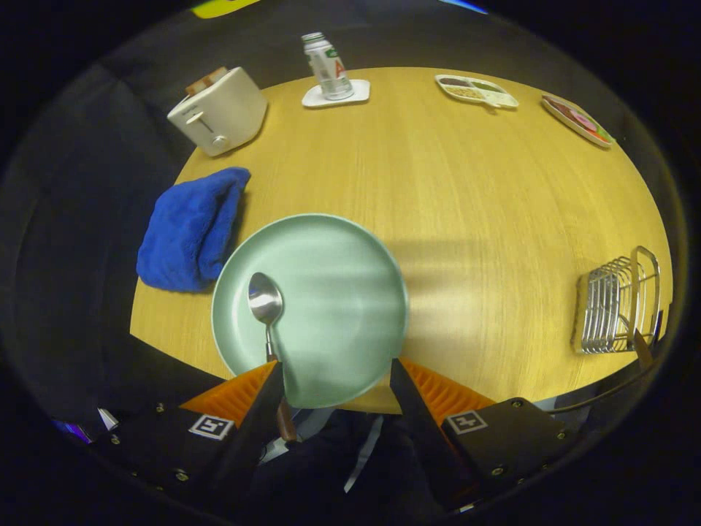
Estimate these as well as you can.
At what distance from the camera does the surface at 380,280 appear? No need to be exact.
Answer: 21 centimetres.
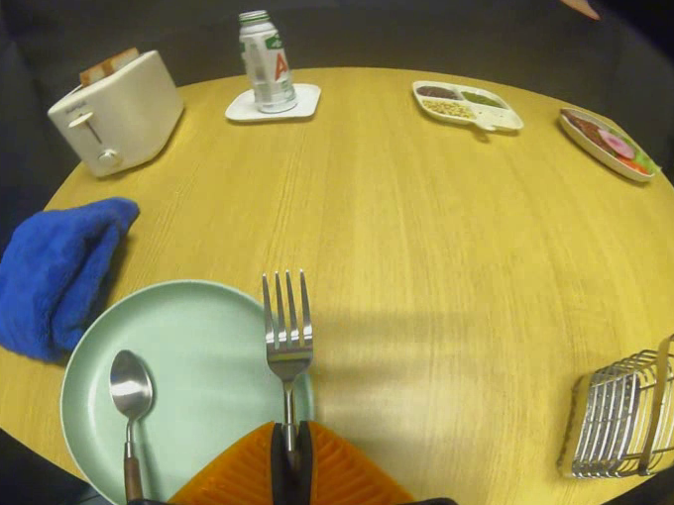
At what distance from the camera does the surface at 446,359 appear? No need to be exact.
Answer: 21 centimetres.
